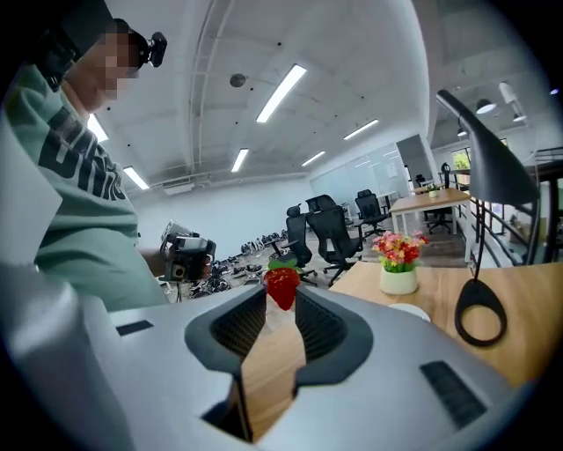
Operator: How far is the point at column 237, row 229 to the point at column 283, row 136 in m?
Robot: 3.73
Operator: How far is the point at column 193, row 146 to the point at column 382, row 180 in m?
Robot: 6.02
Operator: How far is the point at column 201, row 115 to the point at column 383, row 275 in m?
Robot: 3.29
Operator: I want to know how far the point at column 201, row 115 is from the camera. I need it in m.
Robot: 1.90
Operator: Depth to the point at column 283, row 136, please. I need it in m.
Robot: 4.13
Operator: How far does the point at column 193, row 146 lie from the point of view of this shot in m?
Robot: 2.86
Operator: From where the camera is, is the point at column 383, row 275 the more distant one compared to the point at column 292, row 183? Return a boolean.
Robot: false
